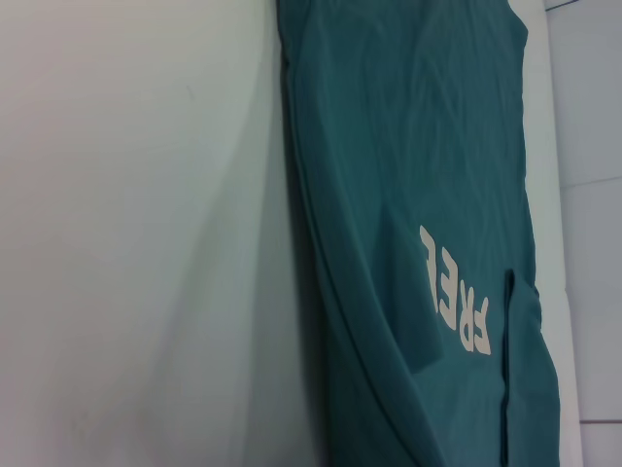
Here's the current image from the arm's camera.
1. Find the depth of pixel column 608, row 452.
31.9 inches
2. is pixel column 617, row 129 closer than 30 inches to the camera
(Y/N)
N
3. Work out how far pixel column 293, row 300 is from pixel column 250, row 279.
1.2 inches
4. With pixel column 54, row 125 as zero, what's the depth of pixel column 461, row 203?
12.2 inches
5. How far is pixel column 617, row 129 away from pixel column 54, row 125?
41.0 inches
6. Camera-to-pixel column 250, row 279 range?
8.5 inches
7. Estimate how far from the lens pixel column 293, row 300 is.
9.5 inches
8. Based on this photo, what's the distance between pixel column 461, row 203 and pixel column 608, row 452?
21.8 inches
